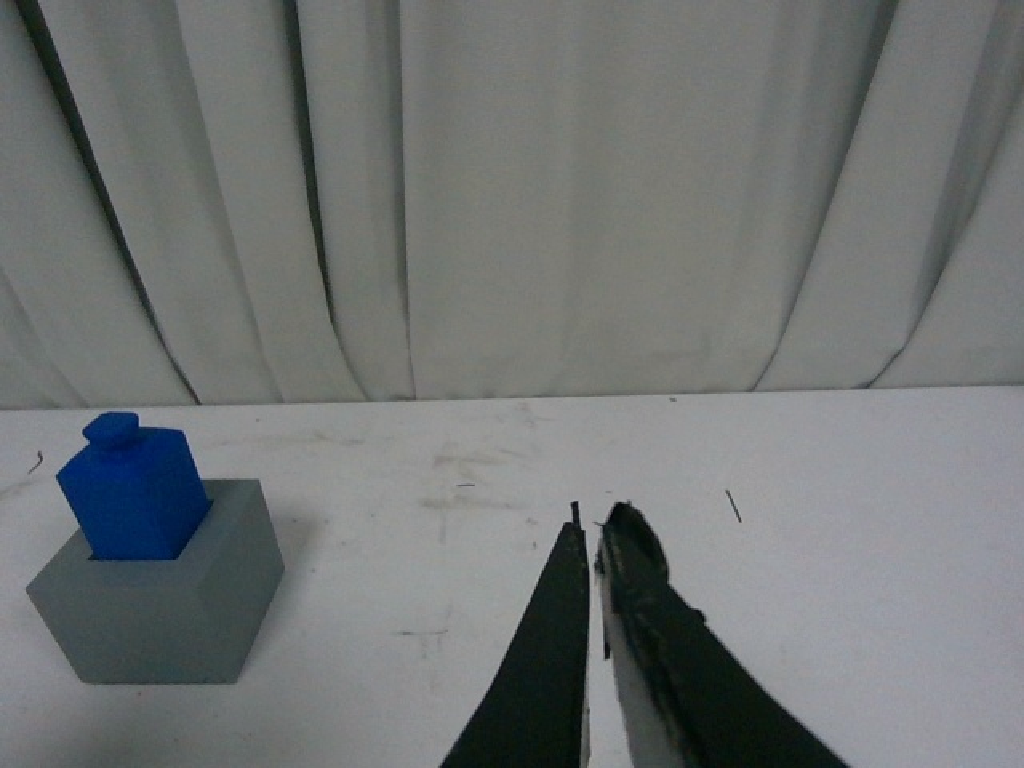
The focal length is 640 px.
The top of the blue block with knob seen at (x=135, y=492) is sixteen centimetres above the work surface.
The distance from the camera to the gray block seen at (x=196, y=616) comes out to thirty-three centimetres.
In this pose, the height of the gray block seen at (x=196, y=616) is eight centimetres.
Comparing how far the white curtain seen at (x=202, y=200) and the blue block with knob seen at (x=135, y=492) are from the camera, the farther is the white curtain.
